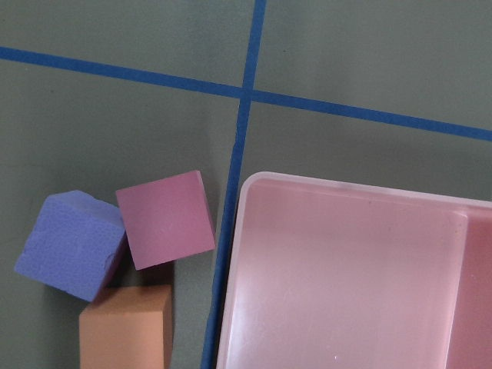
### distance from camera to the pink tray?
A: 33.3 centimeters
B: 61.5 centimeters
A

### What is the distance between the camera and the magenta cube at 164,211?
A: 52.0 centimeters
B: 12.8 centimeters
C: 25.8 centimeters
C

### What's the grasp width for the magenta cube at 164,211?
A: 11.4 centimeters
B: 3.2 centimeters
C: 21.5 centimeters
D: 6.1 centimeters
D

